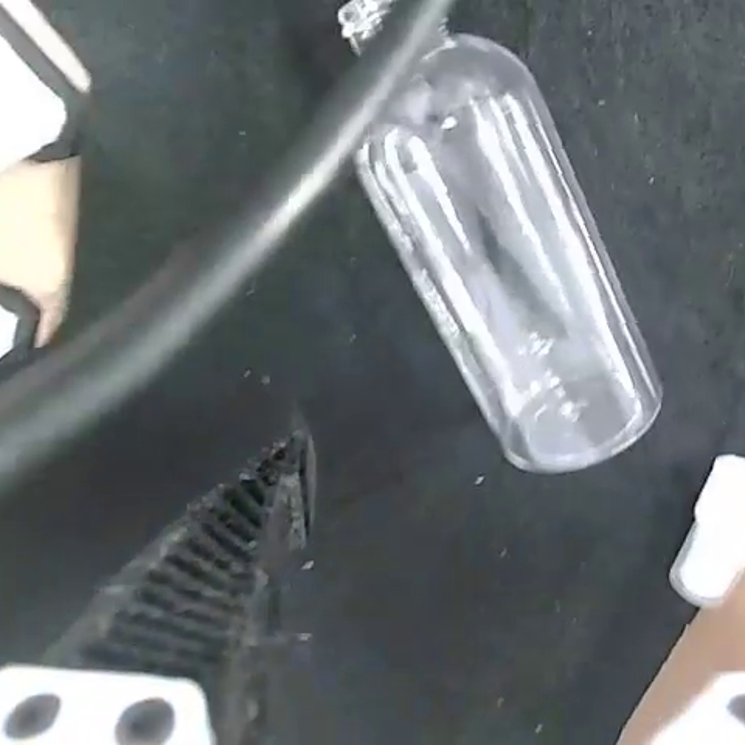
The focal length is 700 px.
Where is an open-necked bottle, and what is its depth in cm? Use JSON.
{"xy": [512, 264], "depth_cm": 18.5}
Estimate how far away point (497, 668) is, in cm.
23.9
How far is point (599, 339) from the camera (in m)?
0.195
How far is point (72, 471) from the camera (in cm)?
19.9
